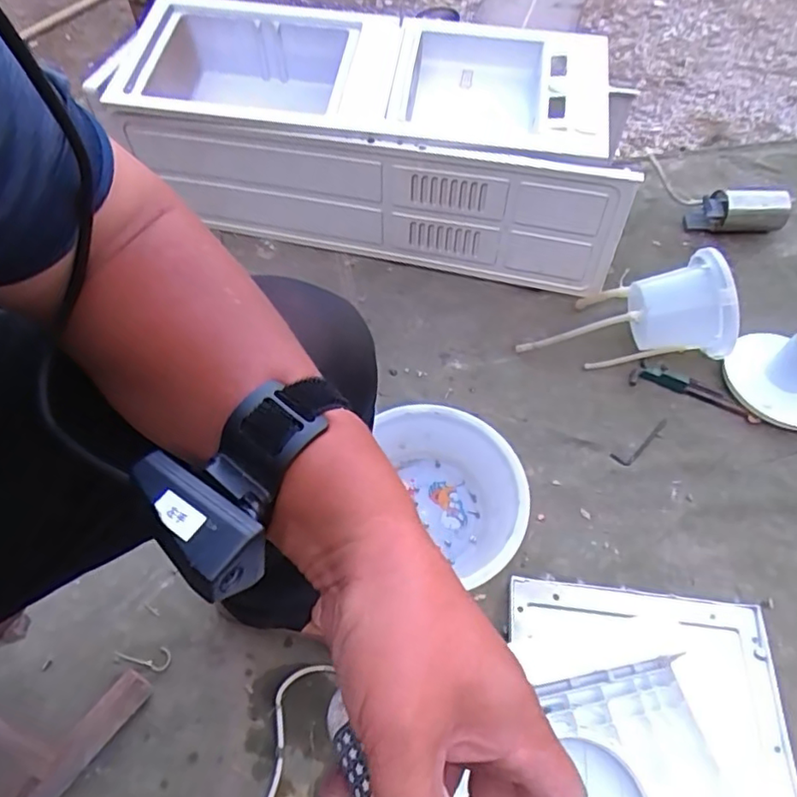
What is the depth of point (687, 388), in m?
0.917
